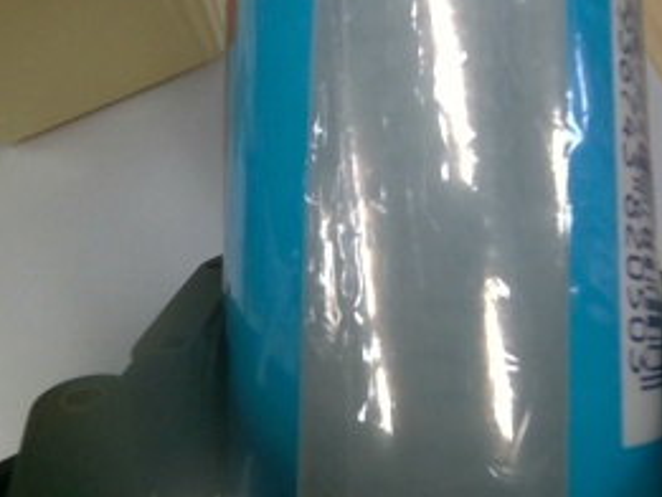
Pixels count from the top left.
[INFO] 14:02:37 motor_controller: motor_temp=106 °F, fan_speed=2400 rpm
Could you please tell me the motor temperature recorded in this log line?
106 °F
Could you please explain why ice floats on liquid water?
Ice floats because it is less dense than liquid water.
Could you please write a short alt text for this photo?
Close-up of a shiny, plastic-wrapped blue and grey item with a barcode label at its right edge.
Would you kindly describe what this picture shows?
It shows a close view of a blue and grey item in glossy clear plastic, with a printed barcode on the right, a dark gripper-like part at the lower left and a yellowish object in the top left corner.
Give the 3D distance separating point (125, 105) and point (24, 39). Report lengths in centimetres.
8.2 centimetres
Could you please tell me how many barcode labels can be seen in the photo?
There is one barcode label.
